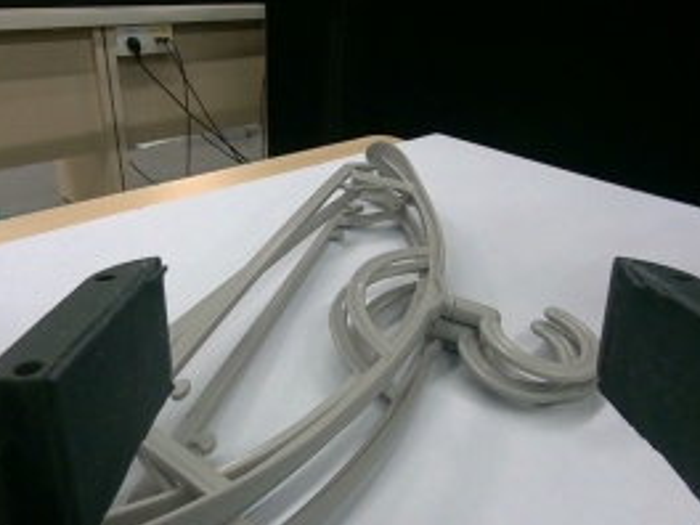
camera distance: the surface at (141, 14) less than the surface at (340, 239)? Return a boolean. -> false
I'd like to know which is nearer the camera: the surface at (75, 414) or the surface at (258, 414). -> the surface at (75, 414)
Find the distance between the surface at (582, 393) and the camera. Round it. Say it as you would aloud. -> eleven inches
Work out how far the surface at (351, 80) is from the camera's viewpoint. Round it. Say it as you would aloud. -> fifty-two inches
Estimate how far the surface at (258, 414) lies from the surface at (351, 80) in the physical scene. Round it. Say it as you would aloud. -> forty-five inches
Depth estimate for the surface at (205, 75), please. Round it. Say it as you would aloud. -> seventy-three inches
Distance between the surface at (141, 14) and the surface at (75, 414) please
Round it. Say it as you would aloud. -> sixty-eight inches
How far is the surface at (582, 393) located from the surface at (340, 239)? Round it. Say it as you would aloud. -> eight inches
